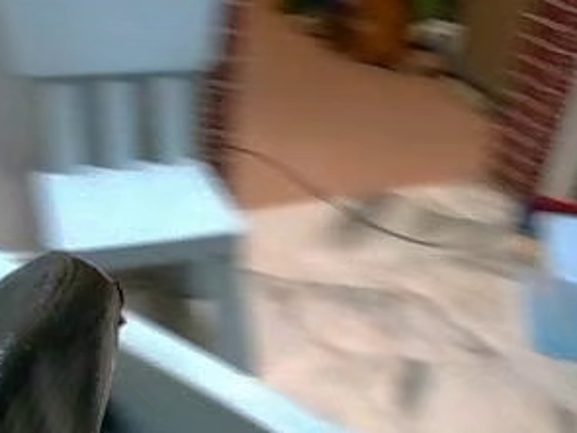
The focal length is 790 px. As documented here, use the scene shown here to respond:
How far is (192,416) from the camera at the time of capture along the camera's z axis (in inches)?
16.99

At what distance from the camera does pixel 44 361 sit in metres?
0.08

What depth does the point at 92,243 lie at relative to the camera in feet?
3.83

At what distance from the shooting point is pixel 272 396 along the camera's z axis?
425mm

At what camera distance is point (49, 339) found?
3.08 inches

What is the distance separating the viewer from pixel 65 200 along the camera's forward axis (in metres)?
1.27

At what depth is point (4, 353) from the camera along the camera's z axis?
7.2cm

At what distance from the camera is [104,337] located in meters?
0.10

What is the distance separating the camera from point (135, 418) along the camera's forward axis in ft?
1.49
